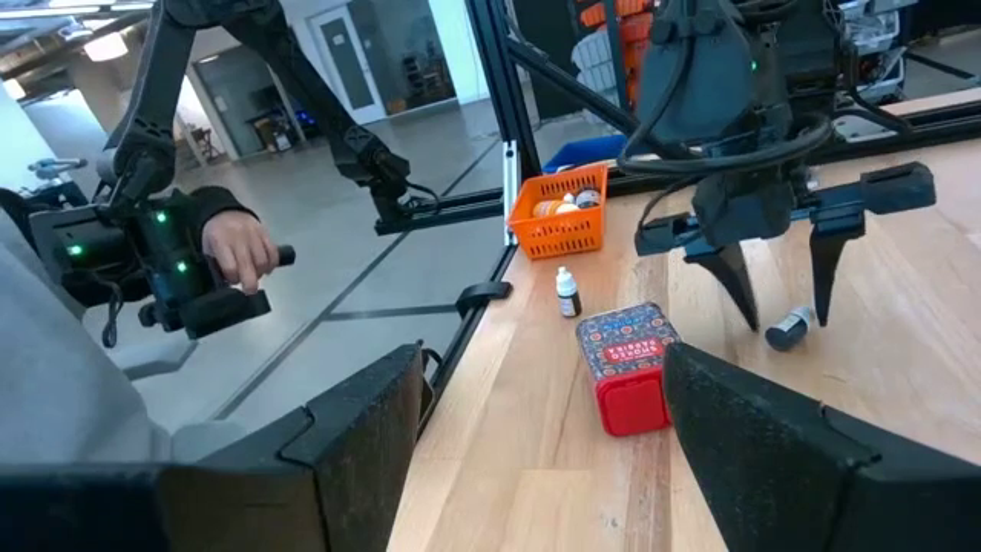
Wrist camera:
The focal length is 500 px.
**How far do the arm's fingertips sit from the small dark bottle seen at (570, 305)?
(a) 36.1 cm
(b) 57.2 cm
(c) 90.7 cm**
a

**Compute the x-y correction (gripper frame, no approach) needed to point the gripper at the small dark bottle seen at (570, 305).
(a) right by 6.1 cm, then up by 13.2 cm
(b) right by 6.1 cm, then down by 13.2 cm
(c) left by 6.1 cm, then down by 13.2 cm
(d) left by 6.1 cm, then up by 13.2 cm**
b

